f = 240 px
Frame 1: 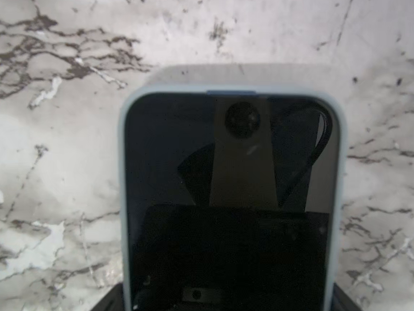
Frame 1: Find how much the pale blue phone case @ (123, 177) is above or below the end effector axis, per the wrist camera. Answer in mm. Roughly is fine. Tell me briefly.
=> Moving 46 mm up aligns it.
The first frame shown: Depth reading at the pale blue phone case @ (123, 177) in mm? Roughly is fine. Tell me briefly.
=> Somewhere near 82 mm.
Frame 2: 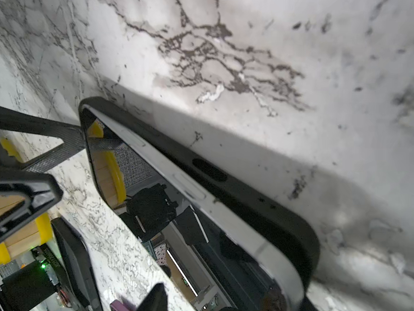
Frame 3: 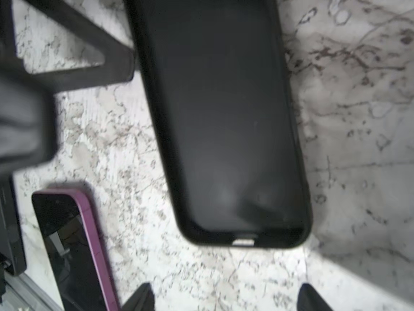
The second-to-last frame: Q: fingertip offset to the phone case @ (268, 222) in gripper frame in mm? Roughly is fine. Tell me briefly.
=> 16 mm right, 31 mm up and 6 mm forward to get there.
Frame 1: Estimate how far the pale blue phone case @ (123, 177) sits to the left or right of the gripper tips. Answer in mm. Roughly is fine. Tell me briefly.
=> About 34 mm left.
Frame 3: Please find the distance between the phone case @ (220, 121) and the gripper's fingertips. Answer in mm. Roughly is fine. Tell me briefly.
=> 74 mm from the fingertips.
